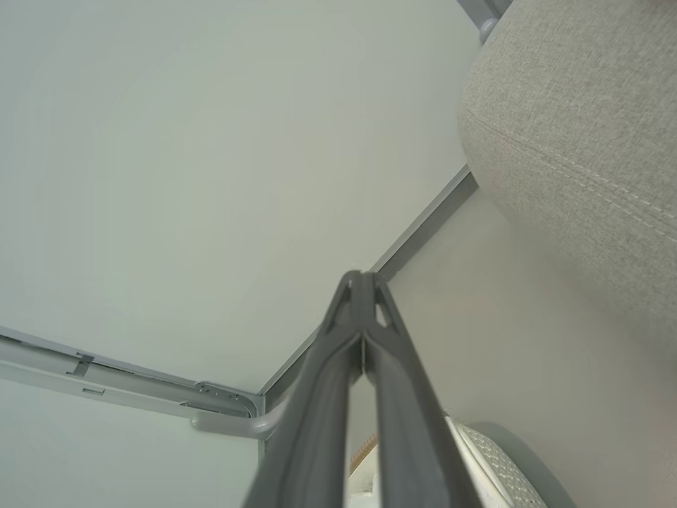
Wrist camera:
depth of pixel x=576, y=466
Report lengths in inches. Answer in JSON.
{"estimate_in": 15.2}
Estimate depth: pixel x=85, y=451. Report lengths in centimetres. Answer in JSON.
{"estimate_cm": 58.5}
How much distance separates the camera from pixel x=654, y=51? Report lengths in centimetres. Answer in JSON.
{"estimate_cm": 15.8}
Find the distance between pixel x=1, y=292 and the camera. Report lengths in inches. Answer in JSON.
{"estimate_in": 24.2}
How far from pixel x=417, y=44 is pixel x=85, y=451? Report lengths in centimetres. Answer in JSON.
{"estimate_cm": 86.4}
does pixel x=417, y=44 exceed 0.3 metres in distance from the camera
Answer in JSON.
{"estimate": true}
